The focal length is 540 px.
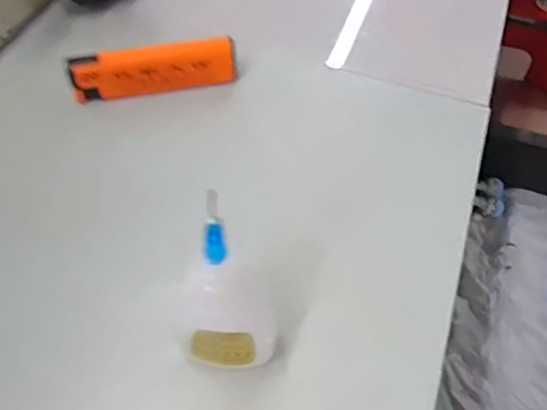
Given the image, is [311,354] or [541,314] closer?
[311,354]

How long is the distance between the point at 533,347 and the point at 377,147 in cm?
42.9

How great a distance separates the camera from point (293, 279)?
0.701 ft

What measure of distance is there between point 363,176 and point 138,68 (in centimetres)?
12.0

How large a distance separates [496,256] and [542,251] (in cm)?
6.1

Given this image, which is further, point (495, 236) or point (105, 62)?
point (495, 236)

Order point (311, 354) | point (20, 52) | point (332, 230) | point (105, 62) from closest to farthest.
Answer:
point (311, 354) → point (332, 230) → point (105, 62) → point (20, 52)

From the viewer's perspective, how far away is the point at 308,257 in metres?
0.220

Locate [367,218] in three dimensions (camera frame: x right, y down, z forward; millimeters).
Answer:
(41, 6, 237)

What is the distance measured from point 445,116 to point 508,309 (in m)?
0.408

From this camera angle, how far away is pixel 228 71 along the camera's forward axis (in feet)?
0.890

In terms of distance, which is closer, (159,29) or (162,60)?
(162,60)

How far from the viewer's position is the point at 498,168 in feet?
2.196

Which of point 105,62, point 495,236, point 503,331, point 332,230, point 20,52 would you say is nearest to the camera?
point 332,230

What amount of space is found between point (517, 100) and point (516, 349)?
0.971 m

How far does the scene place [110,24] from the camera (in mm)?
307

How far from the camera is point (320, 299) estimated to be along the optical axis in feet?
0.685

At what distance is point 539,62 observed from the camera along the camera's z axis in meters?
1.272

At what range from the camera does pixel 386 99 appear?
10.93 inches

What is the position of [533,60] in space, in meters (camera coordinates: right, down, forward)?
(0.621, -0.344, 1.279)

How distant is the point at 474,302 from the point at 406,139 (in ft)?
1.341

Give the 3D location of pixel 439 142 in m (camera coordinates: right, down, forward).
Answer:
(0.081, -0.031, 0.261)

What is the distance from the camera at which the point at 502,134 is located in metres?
0.638
